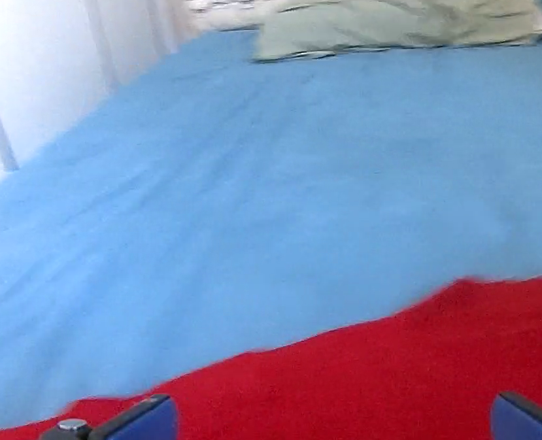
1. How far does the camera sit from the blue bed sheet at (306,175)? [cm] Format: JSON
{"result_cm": 48}
